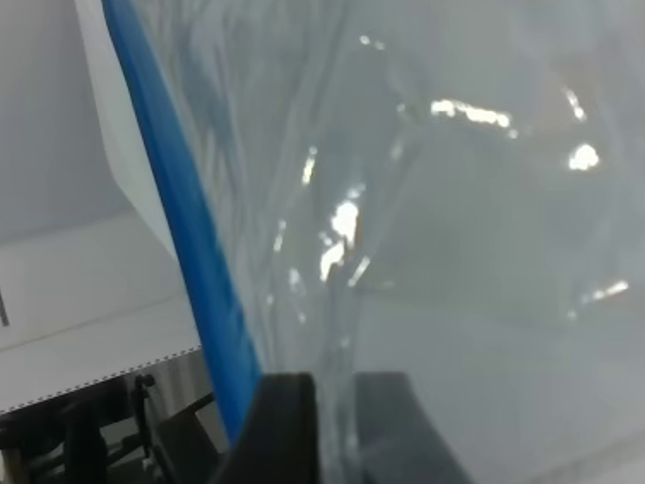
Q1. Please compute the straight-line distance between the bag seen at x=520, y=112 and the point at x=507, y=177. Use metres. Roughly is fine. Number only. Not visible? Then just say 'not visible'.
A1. 0.02

